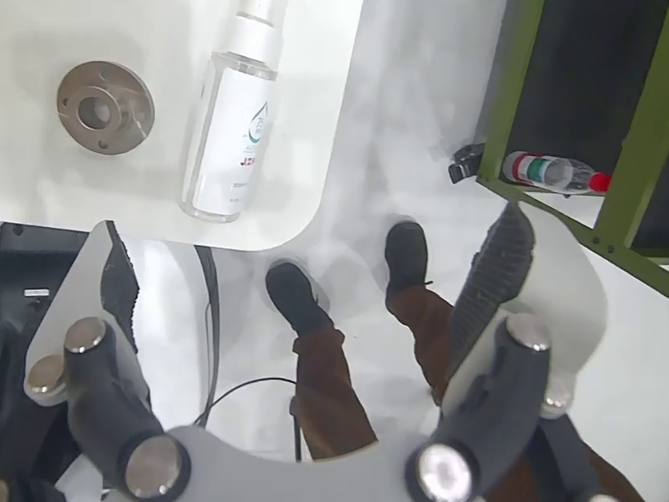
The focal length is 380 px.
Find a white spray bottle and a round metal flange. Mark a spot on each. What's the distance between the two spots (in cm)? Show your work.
White spray bottle: at (241, 72), depth: about 20.8 cm
Round metal flange: at (106, 107), depth: about 22.3 cm
Difference in the image plane: about 8.3 cm
Depth difference = 22.3 - 20.8 = 1.5 cm
Straight-line distance = sqrt(difference in the image plane^2 + depth difference^2) = sqrt(8.3^2 + 1.5^2) = 8.4 cm
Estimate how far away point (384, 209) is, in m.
0.943
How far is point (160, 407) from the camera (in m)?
0.699
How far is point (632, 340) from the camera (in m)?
1.232
